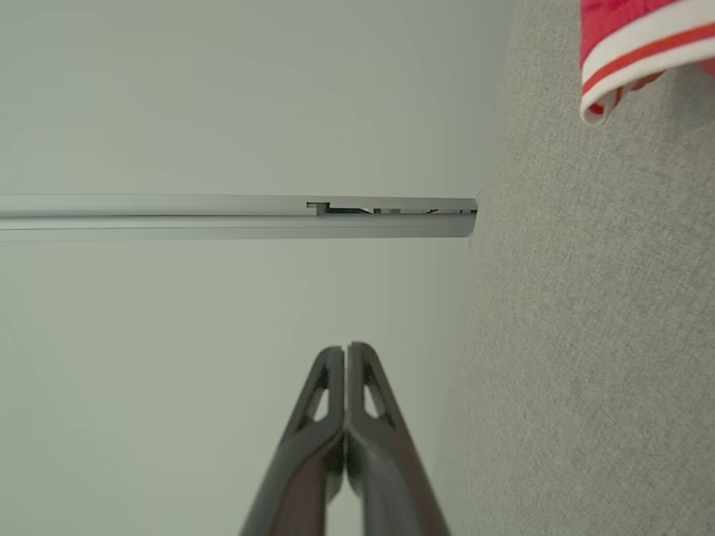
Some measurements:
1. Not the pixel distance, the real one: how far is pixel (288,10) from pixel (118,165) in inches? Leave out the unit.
11.2
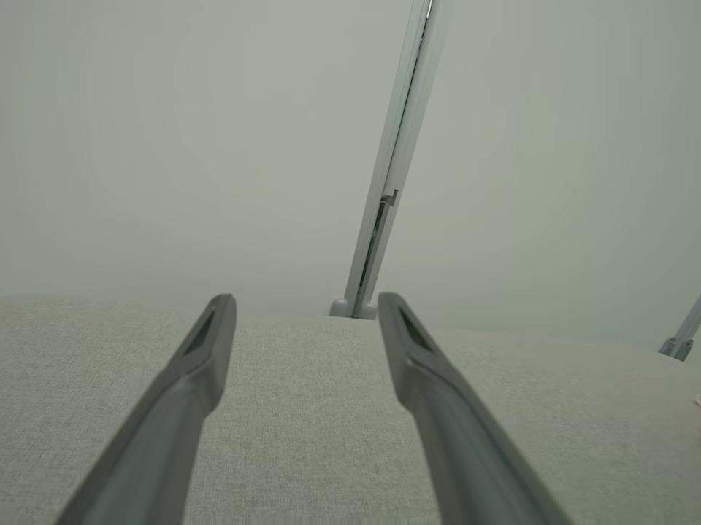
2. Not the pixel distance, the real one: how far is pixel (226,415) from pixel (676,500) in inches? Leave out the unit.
13.8
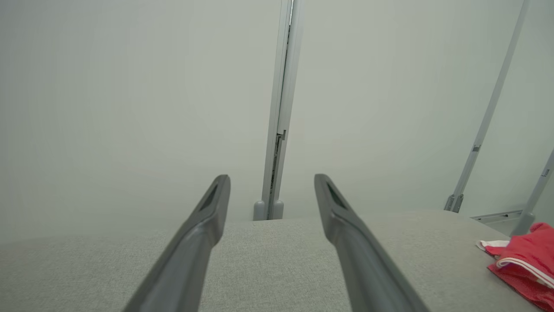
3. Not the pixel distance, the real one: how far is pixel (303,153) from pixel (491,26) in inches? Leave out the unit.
29.8
